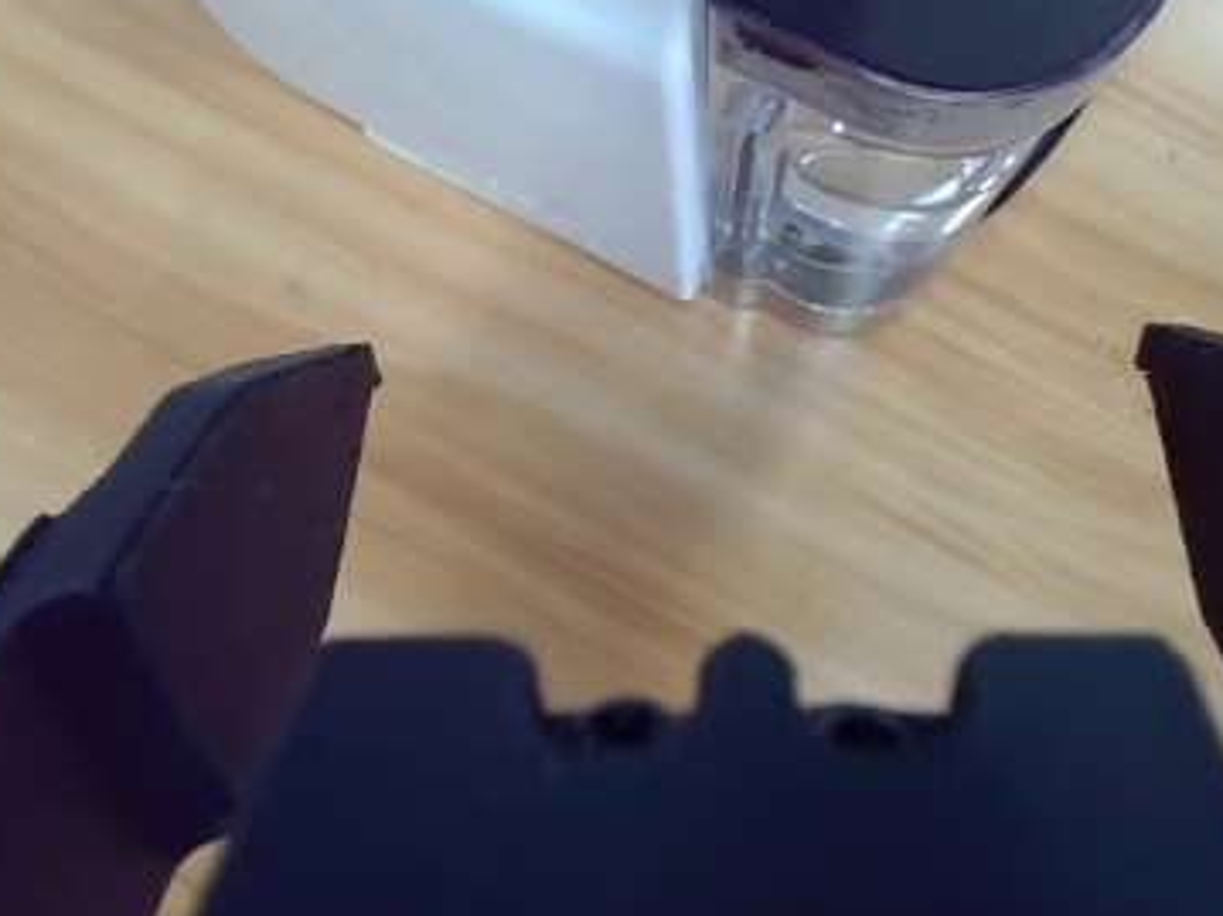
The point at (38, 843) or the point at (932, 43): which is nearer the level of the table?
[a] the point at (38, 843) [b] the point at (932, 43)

b

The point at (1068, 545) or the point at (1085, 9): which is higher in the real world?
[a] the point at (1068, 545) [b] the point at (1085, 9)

b

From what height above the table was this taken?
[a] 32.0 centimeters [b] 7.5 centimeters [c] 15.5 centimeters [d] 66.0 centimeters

a

